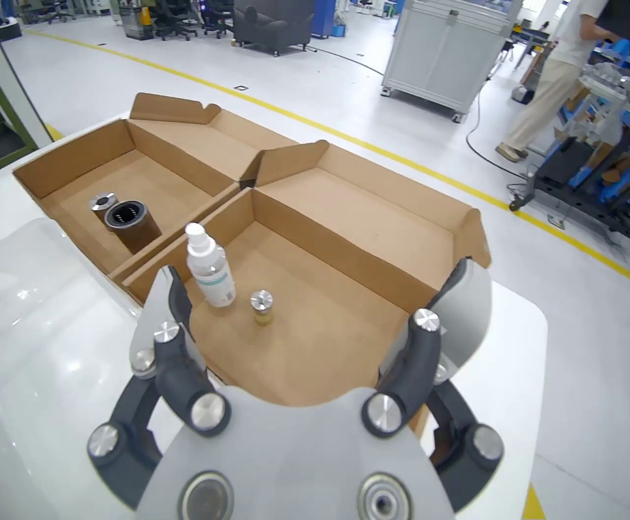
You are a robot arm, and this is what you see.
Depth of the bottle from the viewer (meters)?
0.243 meters
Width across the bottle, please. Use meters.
0.038 meters
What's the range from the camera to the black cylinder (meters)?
0.298 meters
